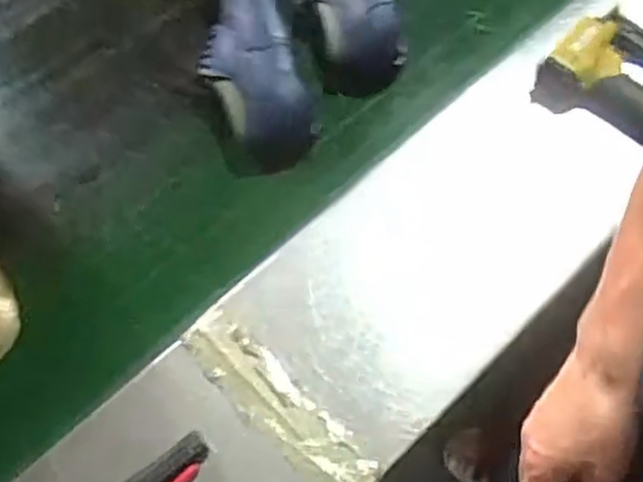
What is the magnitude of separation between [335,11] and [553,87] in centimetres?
26.8

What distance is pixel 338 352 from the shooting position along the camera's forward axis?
0.711m

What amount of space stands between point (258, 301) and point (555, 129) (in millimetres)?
376

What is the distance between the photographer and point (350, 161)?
86.0 centimetres

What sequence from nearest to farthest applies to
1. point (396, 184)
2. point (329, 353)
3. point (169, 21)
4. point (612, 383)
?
point (612, 383)
point (329, 353)
point (396, 184)
point (169, 21)

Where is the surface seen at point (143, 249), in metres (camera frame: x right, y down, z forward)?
(-0.191, 0.007, 0.828)

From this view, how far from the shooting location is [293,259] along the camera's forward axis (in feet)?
2.499

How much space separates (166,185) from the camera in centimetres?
85.1

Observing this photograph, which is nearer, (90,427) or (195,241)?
(90,427)

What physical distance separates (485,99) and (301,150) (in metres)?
0.218

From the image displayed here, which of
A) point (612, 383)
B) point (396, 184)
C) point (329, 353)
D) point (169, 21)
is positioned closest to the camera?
point (612, 383)

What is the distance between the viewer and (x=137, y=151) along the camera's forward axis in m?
0.870

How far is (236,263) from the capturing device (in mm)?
866

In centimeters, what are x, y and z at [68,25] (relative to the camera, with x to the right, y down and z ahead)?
(-29.8, -25.8, 89.4)

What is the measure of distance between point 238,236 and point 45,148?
0.811 feet

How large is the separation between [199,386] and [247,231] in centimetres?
19.7

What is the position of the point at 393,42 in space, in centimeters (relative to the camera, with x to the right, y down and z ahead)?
(8.3, -23.0, 85.2)

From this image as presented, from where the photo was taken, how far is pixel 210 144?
33.50 inches

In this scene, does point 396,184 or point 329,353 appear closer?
point 329,353

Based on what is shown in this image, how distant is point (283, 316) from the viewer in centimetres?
72.4

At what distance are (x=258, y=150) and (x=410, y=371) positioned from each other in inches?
11.86

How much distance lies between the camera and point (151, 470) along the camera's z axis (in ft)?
2.222
